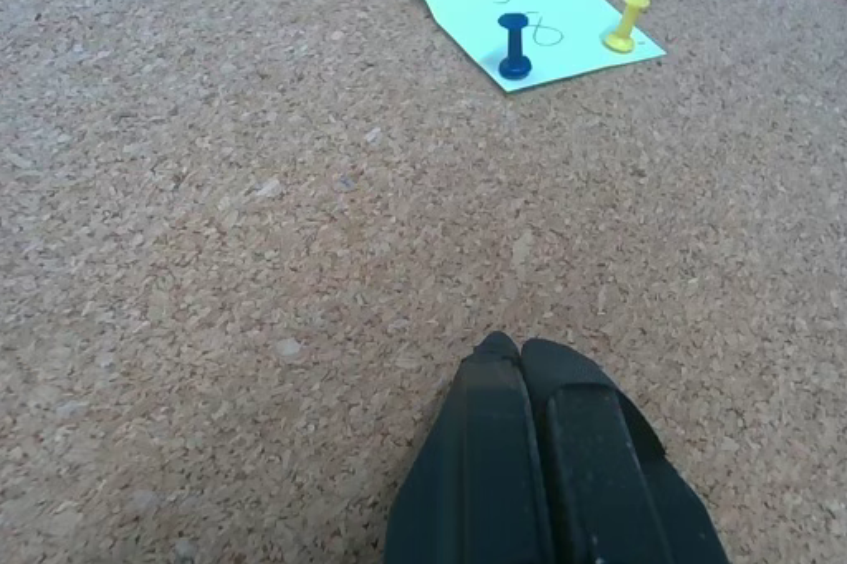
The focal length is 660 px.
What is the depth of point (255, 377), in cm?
10.0
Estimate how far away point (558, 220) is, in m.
0.127
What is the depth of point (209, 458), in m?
0.092
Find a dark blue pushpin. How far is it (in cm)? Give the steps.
Position in the image: (516, 66)
Edge pixels: (514, 14), (514, 78)
Size in pixels = 78 - 14 = 64 px
True size: about 1.4 cm
Depth = focal length * true size / size in pixels = 660 * 1.4 / 64 = 14.4 cm
